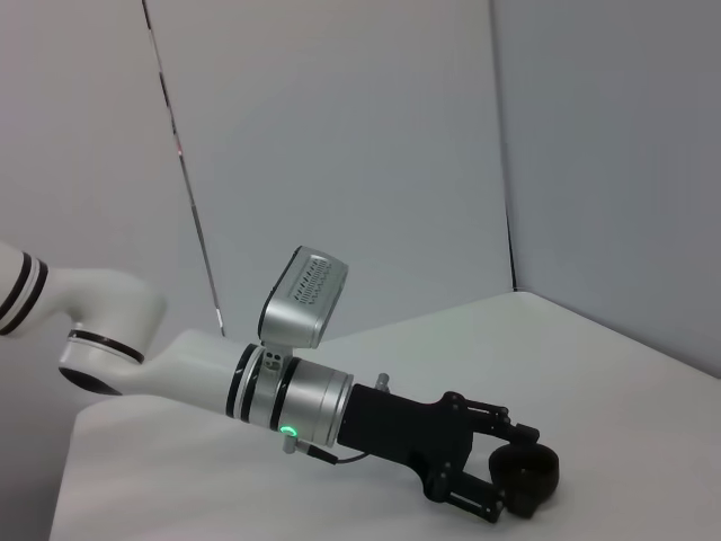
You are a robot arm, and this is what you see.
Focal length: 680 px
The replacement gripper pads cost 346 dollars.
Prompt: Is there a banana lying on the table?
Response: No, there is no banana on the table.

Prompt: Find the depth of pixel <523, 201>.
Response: I'd say 88.3 centimetres.

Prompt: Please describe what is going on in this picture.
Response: A white and silver robot arm reaches in from the left over a pale surface, with its black gripper next to a small, dark, rounded object. Plain, light-coloured panels stand behind it.

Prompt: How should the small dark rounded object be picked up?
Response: Close the gripper gently around its sides and keep it upright while lifting.

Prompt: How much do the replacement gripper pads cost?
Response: The replacement gripper pads cost 346 dollars.

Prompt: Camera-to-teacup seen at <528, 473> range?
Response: 49.4 centimetres.

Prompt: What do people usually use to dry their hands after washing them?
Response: A towel

